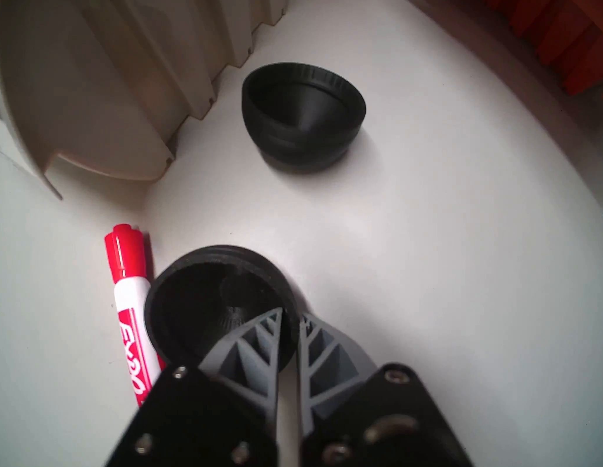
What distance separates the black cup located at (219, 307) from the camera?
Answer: 13.0 centimeters
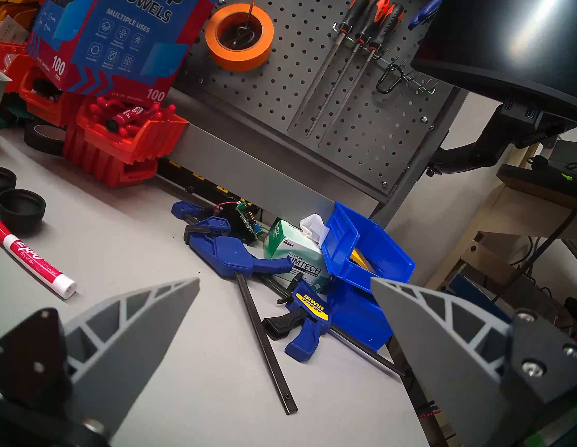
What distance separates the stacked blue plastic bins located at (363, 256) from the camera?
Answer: 45.2 centimeters
